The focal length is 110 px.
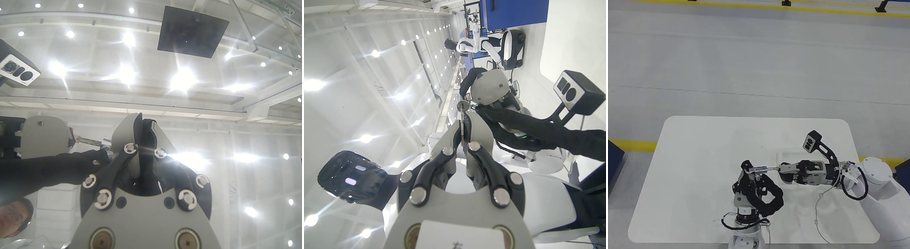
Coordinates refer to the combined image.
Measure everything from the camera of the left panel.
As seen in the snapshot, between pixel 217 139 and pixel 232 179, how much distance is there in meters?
1.569

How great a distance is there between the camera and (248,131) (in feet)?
15.134

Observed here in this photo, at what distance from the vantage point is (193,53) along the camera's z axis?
138.03 inches

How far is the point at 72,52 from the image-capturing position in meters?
4.158

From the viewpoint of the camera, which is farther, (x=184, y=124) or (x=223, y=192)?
(x=184, y=124)

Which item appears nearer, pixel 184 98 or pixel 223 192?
pixel 223 192

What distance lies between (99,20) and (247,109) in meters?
6.750

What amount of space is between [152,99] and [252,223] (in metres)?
6.008

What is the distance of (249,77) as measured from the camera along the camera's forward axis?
4.500 m

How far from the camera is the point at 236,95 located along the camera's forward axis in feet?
15.746

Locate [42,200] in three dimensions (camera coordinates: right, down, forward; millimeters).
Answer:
(-4211, 3099, 4187)

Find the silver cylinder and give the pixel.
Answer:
(106, 140)

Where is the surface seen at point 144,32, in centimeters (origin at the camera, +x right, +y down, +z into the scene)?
(-9.8, -347.7, 414.3)

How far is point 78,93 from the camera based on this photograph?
4928 millimetres

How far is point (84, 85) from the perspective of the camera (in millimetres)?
4794

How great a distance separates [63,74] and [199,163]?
6.528m

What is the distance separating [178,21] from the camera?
9.210 ft
